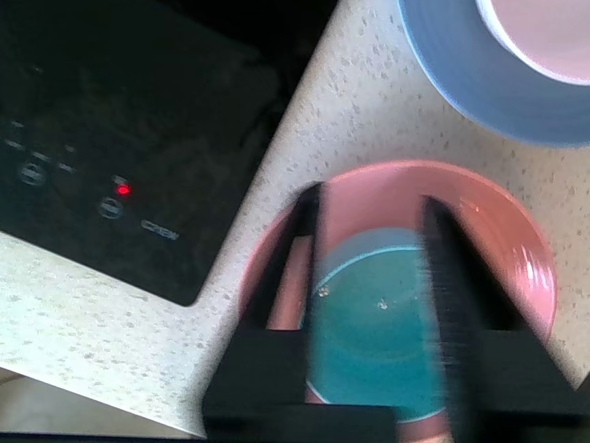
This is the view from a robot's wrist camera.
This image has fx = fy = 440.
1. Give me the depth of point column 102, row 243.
Roughly 271 mm from the viewpoint.
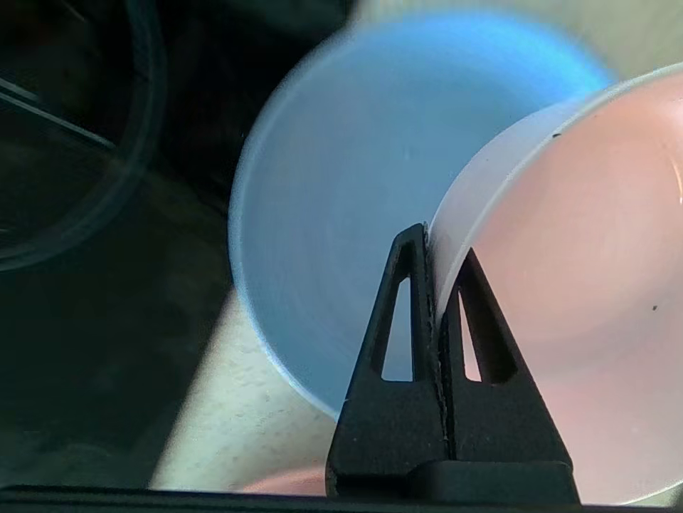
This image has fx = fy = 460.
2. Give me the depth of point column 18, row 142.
Roughly 216 mm from the viewpoint.
